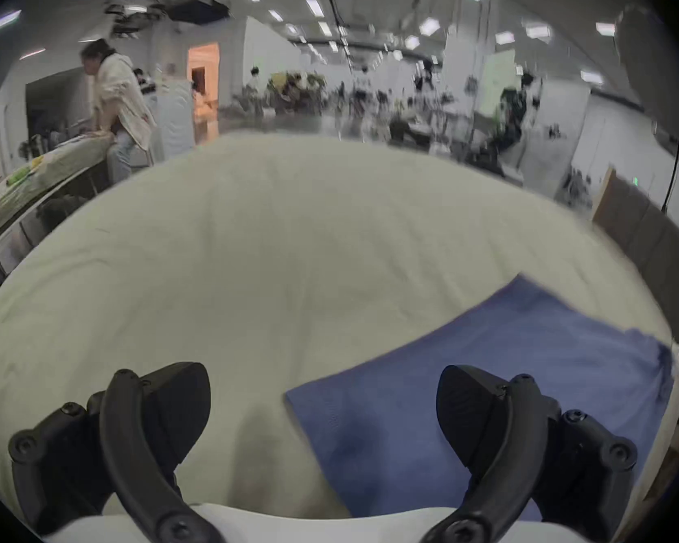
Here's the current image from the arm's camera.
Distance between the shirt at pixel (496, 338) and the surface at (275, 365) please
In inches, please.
6.5 in.
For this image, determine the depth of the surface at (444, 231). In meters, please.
0.299 m.
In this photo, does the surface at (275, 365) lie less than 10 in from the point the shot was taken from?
Yes.
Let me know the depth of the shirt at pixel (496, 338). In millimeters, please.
153 mm.
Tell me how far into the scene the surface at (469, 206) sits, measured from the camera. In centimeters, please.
39.9 cm.
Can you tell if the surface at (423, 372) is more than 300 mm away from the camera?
No.
